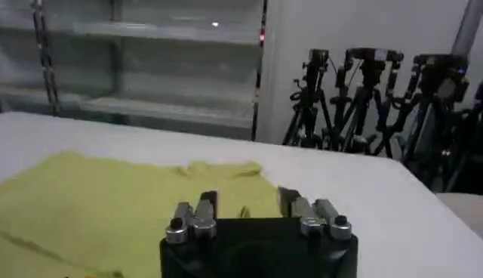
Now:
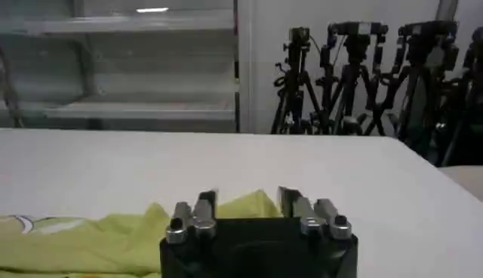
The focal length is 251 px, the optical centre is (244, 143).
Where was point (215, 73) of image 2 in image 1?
[235, 82]
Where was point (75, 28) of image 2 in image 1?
[115, 31]
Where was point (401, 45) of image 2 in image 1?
[415, 73]
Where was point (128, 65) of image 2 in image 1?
[156, 67]
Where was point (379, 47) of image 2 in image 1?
[394, 73]
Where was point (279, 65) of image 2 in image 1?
[297, 81]
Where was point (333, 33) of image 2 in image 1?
[350, 57]
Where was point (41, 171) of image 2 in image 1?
[90, 156]
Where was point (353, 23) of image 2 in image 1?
[370, 49]
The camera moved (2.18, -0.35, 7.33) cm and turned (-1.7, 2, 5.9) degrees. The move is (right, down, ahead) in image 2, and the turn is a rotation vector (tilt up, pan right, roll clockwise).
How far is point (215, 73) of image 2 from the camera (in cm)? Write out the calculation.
In image 1: (235, 82)
Lens distortion: small
Without the rotation = (235, 82) rotated by (1.7, -2, -5.9) degrees = (219, 76)
Parallax in x = 219 - 215 = 4 px, too small to triangulate
Depth by eye: about 137.7 cm
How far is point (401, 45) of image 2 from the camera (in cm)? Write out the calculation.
In image 1: (415, 73)
Lens distortion: small
Without the rotation = (415, 73) rotated by (1.7, -2, -5.9) degrees = (396, 50)
Parallax in x = 396 - 401 = -5 px, too small to triangulate
Depth by eye: about 119.2 cm
